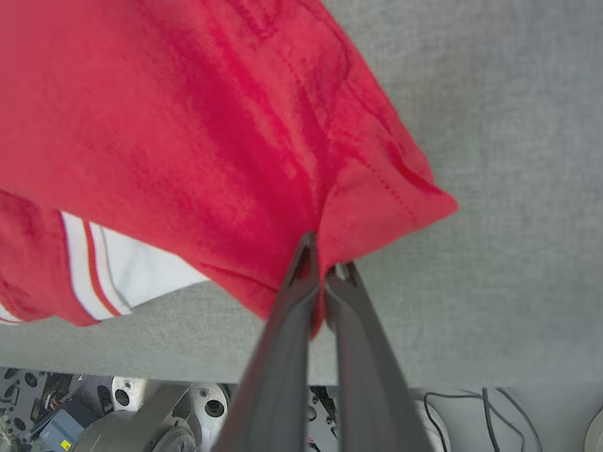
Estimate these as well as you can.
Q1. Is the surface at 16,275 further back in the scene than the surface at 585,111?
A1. Yes.

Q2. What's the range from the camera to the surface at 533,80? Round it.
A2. It's about 10 centimetres away.

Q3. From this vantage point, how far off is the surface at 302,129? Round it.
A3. Looks like 11 centimetres.

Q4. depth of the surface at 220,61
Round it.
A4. It's 10 centimetres away.

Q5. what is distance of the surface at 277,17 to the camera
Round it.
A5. Close to 10 centimetres.

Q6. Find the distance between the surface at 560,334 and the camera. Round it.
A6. Roughly 12 centimetres.

